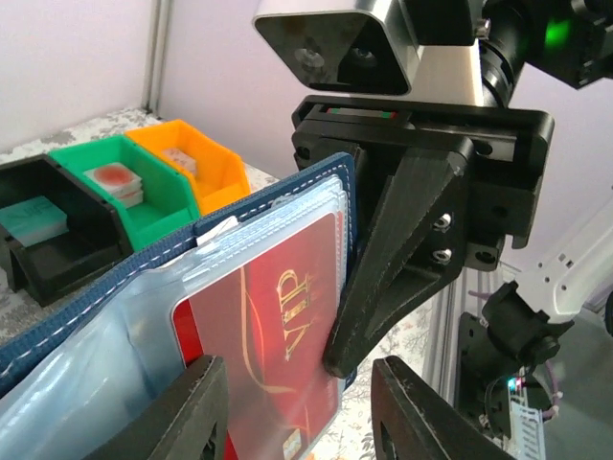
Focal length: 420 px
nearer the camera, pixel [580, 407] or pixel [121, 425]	pixel [121, 425]
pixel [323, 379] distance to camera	139 millimeters
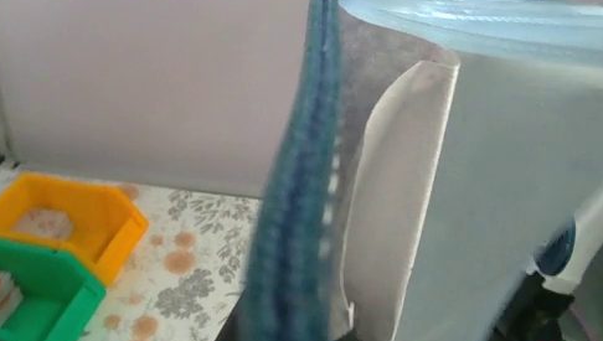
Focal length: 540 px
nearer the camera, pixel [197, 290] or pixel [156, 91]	pixel [197, 290]
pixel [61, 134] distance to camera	882 millimeters
